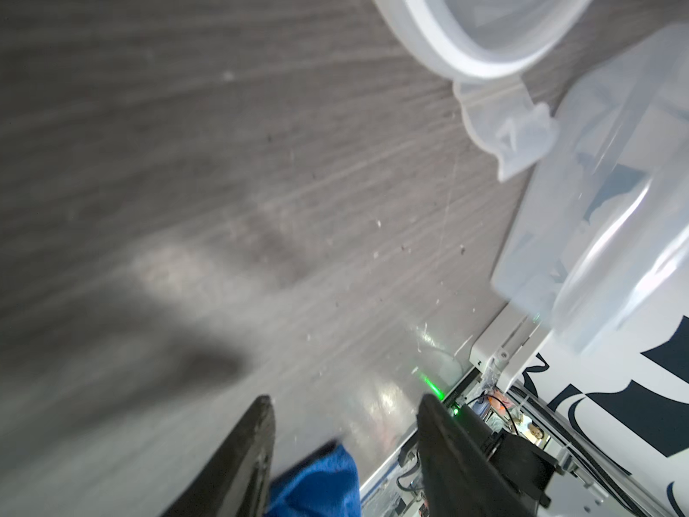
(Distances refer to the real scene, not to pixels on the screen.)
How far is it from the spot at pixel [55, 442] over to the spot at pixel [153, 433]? approximately 2.3cm
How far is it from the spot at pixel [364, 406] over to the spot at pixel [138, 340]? approximately 17.3cm
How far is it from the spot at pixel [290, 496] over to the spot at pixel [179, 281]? approximately 17.7cm
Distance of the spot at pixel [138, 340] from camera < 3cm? no
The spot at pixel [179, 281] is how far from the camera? approximately 6.6cm
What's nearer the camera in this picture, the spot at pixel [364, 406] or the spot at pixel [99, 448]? the spot at pixel [99, 448]
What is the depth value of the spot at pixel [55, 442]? approximately 6.6cm
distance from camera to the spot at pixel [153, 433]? approximately 8.5cm
